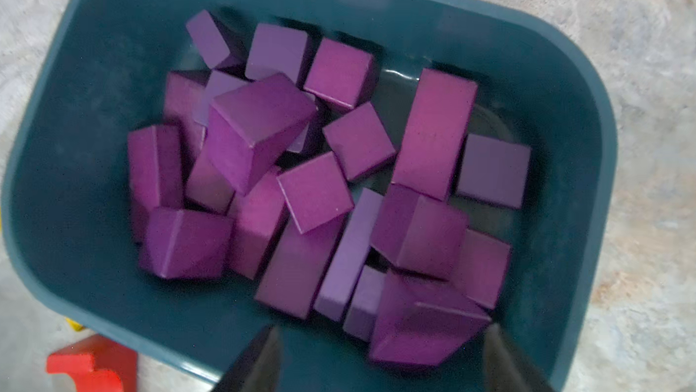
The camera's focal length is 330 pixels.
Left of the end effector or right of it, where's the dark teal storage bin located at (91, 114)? left
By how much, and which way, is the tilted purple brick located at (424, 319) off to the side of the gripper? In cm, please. right by 1.2
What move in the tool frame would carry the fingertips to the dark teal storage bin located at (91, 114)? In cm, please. left by 14.0, up by 3.4 and forward by 8.3
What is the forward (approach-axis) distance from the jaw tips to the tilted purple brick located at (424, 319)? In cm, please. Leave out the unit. 2.1
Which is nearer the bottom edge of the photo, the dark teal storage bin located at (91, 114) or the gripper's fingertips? the gripper's fingertips
